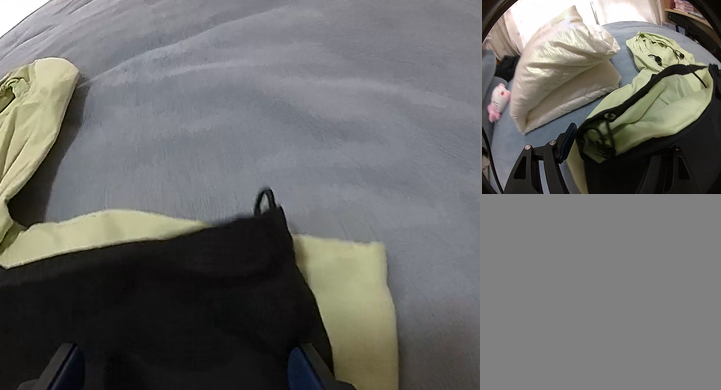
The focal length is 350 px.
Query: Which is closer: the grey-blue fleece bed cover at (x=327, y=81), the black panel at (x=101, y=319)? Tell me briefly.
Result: That would be the black panel.
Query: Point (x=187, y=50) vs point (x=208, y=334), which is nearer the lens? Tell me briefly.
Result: Point (x=208, y=334) is in front.
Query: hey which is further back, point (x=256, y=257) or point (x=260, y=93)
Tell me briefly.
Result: That's point (x=260, y=93).
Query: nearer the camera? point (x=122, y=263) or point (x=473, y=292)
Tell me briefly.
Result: That would be point (x=473, y=292).
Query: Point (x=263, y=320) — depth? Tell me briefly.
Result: Approximately 0.120 m.
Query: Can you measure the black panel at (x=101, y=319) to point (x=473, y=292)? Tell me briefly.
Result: About 0.154 m apart.
